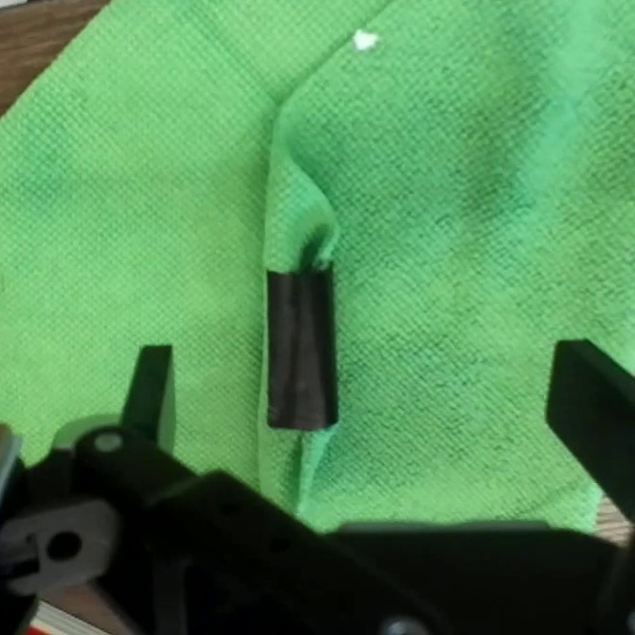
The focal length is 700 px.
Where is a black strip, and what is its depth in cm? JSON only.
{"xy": [304, 410], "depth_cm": 20.7}
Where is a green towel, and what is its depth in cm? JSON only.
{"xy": [452, 148], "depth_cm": 19.2}
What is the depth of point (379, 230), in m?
0.20
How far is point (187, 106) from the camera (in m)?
0.19
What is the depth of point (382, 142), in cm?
19.3
